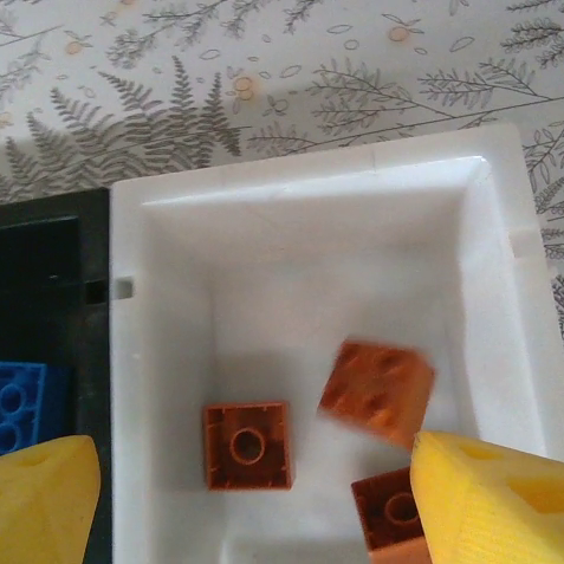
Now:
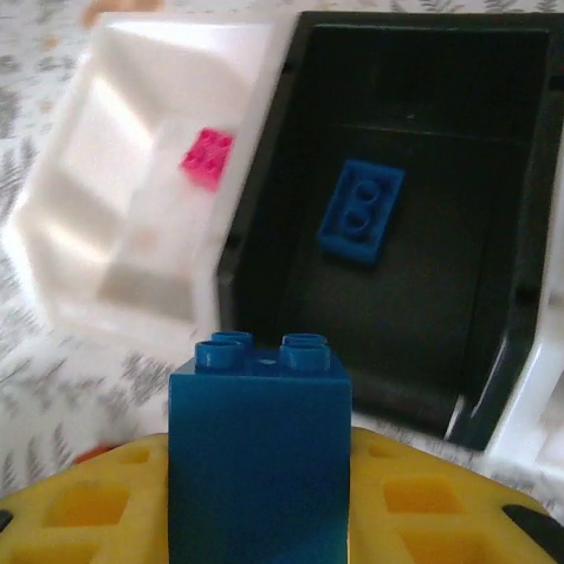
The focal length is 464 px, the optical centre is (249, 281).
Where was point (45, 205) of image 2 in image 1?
out of view
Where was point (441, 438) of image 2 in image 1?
out of view
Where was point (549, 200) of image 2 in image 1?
[104, 467]
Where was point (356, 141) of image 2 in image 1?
[14, 311]
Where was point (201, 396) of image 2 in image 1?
moved
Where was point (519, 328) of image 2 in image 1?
out of view
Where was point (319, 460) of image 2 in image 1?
on the gripper
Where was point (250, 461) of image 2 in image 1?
moved
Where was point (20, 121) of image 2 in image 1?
out of view
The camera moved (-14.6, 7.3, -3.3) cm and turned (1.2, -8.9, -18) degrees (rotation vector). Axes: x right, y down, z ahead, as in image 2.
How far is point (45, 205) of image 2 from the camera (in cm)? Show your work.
Same point in image 1: out of view, so can't triangulate
Depth by eye ≈ 24.6 cm
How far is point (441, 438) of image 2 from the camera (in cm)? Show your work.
Same point in image 1: out of view, so can't triangulate
Depth by eye ≈ 19.6 cm
